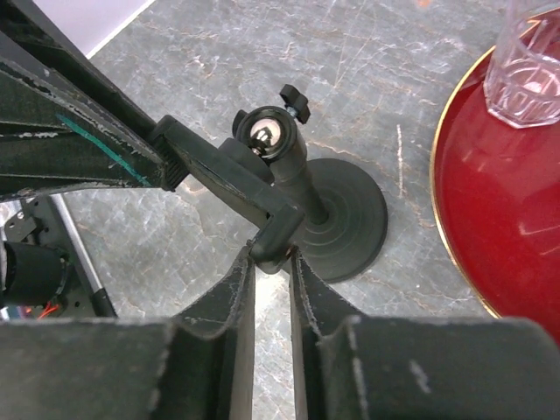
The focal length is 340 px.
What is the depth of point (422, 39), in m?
0.324
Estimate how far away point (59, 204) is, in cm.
40.1
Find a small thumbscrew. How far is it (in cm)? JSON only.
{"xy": [295, 102], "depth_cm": 15.1}
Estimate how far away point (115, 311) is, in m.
0.351
